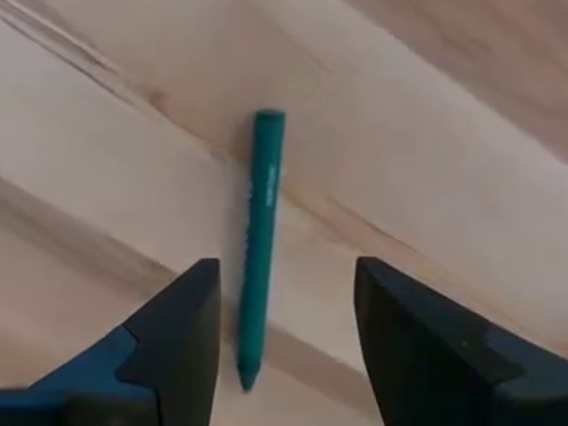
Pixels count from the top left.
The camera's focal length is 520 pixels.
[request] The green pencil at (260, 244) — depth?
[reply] 15.0cm.
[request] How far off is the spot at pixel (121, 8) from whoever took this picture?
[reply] 12.4cm.
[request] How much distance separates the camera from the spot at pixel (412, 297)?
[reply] 8.7cm.
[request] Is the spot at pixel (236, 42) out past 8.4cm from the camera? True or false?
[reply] True.
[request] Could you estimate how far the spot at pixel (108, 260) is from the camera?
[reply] 14.9cm.
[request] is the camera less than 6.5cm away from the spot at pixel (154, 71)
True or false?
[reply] False.
